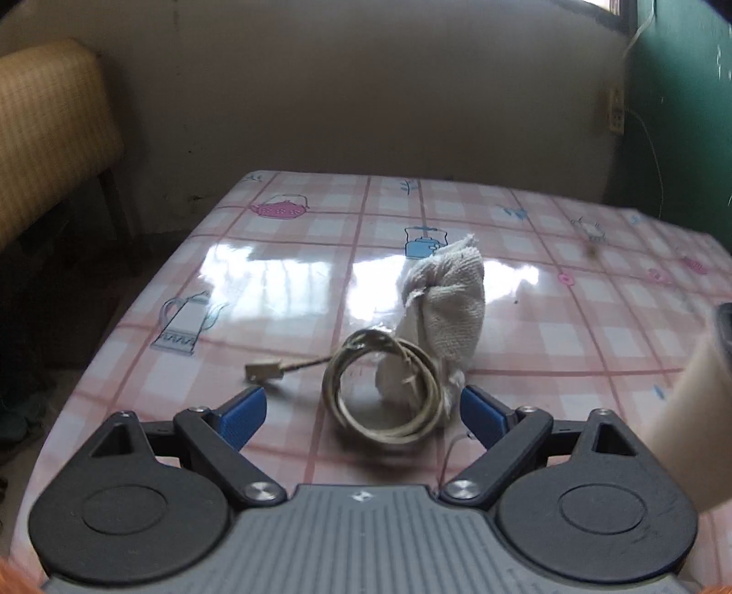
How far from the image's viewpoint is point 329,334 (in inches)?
8.74

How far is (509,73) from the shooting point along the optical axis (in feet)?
2.416

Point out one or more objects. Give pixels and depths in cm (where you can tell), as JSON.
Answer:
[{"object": "lidded paper cup", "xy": [686, 421]}, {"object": "coiled cable", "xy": [380, 393]}, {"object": "wicker chair", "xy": [46, 137]}, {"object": "white sock", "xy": [451, 311], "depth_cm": 19.2}, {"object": "pink checked tablecloth", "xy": [275, 293], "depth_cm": 25.1}]

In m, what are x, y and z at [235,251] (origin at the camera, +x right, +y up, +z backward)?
(-0.117, 0.056, -0.291)

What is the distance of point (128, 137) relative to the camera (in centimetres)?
77.9

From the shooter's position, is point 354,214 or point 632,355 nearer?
point 632,355

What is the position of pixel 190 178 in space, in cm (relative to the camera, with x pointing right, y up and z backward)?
(-54.8, 41.8, -90.9)

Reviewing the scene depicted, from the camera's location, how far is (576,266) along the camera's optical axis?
294 millimetres

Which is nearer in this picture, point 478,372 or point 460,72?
point 478,372

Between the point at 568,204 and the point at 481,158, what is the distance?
598mm

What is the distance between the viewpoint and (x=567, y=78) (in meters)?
0.718

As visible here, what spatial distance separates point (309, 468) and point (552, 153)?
3.713ft

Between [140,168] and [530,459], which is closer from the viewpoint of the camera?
[530,459]

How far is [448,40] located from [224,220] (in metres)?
0.816

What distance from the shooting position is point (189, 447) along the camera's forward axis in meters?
0.077

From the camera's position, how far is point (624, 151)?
31.94 inches

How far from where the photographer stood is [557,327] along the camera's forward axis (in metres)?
0.231

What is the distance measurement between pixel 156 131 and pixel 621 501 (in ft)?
3.836
